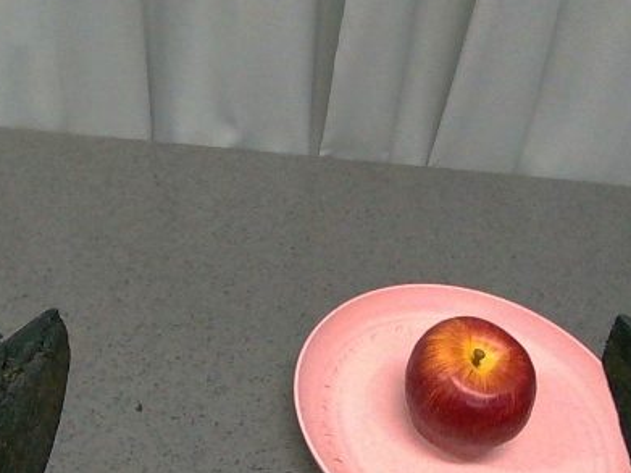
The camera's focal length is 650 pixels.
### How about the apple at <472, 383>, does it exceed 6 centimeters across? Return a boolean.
true

